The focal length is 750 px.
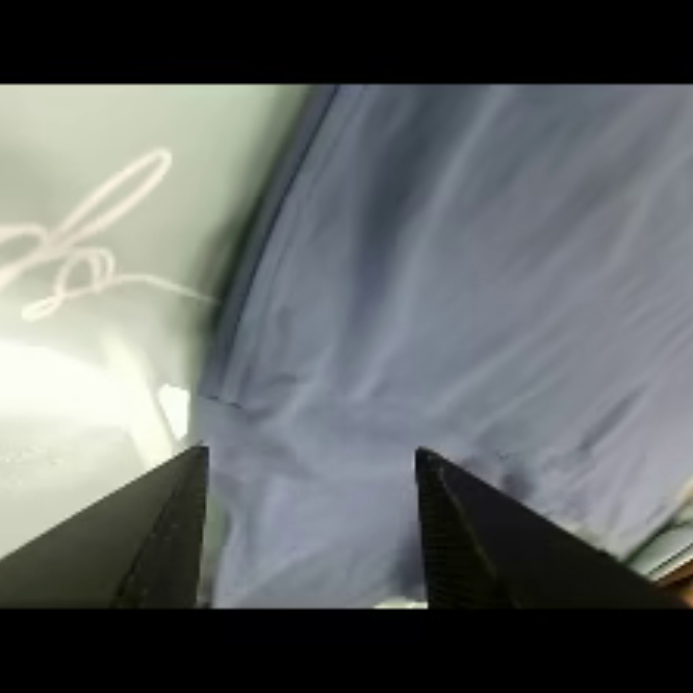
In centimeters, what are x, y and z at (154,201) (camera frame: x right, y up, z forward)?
(-4.2, 3.2, 16.5)

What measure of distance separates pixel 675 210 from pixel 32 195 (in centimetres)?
27.3

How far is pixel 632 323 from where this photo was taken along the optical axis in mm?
373

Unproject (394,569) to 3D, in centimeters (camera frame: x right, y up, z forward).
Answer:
(2.5, -11.6, 38.9)

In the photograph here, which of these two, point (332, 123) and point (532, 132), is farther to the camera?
point (532, 132)

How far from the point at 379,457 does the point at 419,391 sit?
33 mm

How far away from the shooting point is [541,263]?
0.932 feet

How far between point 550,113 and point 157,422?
15.1 centimetres

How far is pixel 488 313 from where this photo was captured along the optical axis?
0.926 ft

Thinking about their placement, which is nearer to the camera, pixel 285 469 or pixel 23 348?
pixel 23 348

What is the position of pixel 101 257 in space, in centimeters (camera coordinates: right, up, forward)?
(-5.4, 2.0, 16.5)

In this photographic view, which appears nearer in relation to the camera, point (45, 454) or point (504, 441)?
point (45, 454)

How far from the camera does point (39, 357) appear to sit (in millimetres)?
172

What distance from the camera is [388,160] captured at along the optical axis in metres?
0.202

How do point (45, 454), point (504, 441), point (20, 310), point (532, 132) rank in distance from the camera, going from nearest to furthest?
point (20, 310) < point (45, 454) < point (532, 132) < point (504, 441)

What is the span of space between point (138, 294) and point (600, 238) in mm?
197

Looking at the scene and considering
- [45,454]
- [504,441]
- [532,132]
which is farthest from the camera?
[504,441]

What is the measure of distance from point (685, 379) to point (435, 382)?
263mm

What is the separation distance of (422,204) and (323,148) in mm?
48

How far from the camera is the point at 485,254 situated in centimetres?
25.7

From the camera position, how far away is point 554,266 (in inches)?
11.48

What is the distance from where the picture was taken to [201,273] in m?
0.186

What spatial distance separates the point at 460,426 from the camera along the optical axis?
1.071 ft
